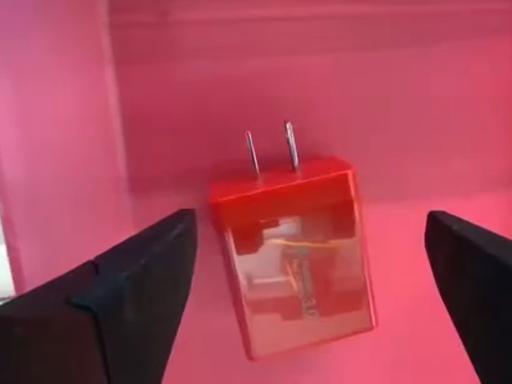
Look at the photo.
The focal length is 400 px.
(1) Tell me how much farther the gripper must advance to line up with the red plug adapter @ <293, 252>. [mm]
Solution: 11 millimetres
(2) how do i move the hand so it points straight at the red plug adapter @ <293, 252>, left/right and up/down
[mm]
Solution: 4 millimetres left; 13 millimetres down
